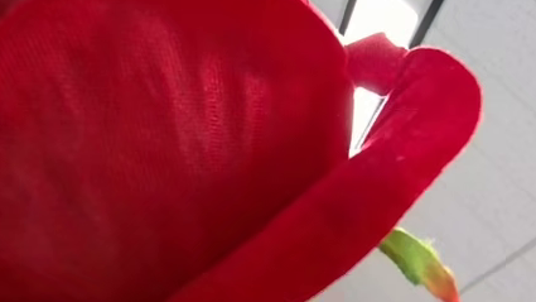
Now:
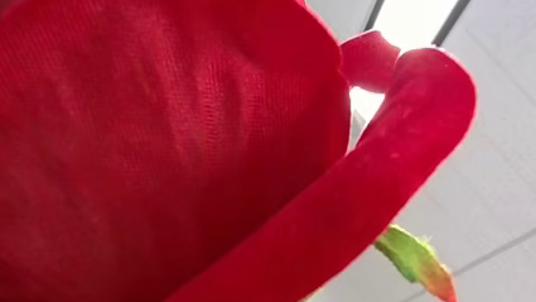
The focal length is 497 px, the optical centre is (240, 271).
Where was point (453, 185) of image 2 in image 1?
[416, 228]
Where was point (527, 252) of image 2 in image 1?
[493, 287]
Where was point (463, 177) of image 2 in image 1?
[424, 220]
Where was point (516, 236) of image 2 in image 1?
[481, 273]
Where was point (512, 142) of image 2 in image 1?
[465, 186]
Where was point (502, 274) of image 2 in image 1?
out of view
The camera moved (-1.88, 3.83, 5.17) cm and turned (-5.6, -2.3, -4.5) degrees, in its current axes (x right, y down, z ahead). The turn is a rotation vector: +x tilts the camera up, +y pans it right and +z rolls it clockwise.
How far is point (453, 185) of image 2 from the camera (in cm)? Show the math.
Match in image 1: (416, 228)
Lens distortion: small
Corrected for the turn = (416, 228) rotated by (5.6, 2.3, 4.5) degrees = (446, 193)
Disparity in y = 193 - 185 = 8 px, too small to triangulate
Depth ≈ 263.2 cm
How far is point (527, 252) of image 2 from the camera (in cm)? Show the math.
Match in image 1: (493, 287)
Lens distortion: small
Corrected for the turn = (493, 287) rotated by (5.6, 2.3, 4.5) degrees = (518, 259)
Disparity in x = 518 - 527 = -9 px, too small to triangulate
Depth ≈ 244.4 cm
